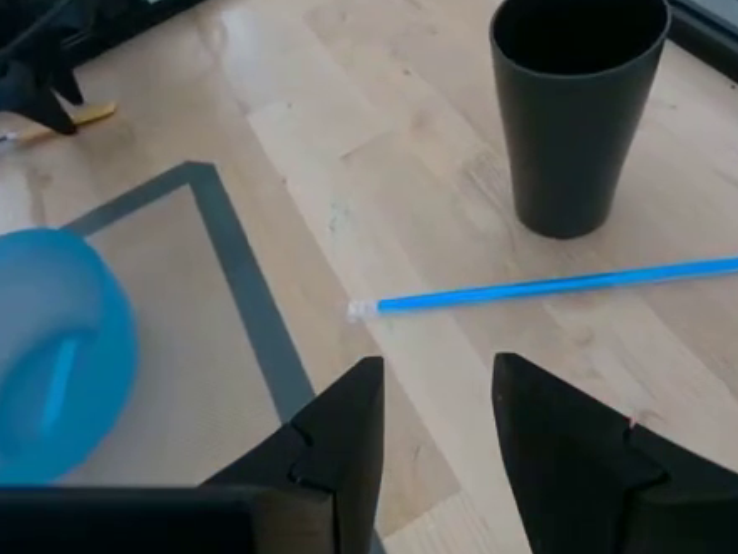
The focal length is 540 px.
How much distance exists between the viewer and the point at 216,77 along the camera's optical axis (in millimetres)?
507

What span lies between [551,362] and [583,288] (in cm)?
4.9

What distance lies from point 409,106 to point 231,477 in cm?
39.8

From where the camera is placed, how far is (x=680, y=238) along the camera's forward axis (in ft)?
1.017

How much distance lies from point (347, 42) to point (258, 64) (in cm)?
8.5

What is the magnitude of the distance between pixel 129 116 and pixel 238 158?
145 millimetres

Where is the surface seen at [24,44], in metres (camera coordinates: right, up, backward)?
(-0.273, 0.184, -0.435)

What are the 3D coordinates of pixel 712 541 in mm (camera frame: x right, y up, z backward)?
(29, -22, -44)

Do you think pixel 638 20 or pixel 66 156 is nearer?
pixel 638 20

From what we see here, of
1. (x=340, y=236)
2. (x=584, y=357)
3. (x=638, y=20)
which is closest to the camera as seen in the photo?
(x=638, y=20)

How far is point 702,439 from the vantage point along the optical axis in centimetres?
25.4

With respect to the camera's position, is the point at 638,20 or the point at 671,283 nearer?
the point at 638,20

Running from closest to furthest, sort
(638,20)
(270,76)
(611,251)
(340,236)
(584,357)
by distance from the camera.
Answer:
(638,20)
(584,357)
(611,251)
(340,236)
(270,76)

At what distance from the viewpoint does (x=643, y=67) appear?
22.0cm

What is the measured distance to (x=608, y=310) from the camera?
0.980 ft

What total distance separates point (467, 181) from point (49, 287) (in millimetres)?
304

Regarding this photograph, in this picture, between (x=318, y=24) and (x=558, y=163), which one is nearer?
(x=558, y=163)

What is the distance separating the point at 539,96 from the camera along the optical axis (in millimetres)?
234

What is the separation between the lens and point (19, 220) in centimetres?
46.9

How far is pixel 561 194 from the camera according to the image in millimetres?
293

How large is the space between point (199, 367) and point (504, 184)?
0.761 feet

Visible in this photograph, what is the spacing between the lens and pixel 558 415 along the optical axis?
75 mm

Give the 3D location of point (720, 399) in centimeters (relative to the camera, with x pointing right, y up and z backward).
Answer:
(17.4, -6.1, -26.1)
